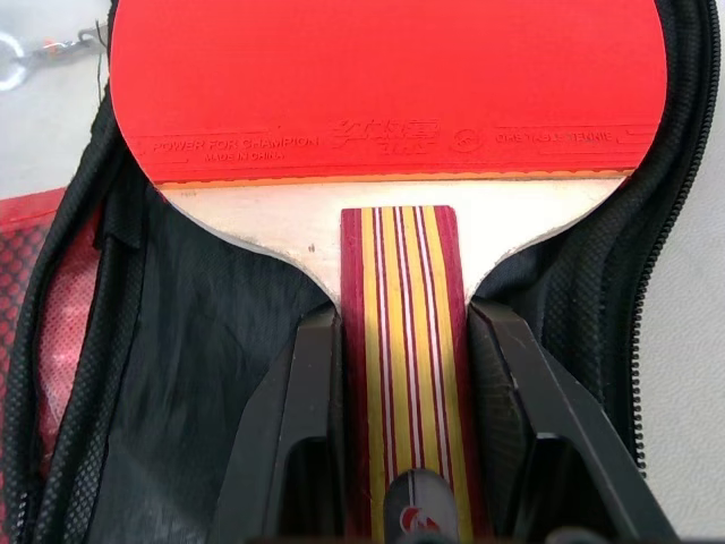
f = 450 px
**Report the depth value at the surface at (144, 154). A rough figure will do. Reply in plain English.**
From where the picture was taken, the surface at (144, 154) is about 107 millimeters away.

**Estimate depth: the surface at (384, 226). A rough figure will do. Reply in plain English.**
The distance between the lens and the surface at (384, 226) is 97 millimeters.

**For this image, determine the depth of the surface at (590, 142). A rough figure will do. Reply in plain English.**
The depth at the surface at (590, 142) is 106 millimeters.

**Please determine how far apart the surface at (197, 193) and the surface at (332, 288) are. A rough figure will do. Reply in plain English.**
Measured point to point, the surface at (197, 193) and the surface at (332, 288) are 42 millimeters apart.

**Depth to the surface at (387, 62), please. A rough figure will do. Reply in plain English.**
The range from the camera to the surface at (387, 62) is 107 millimeters.

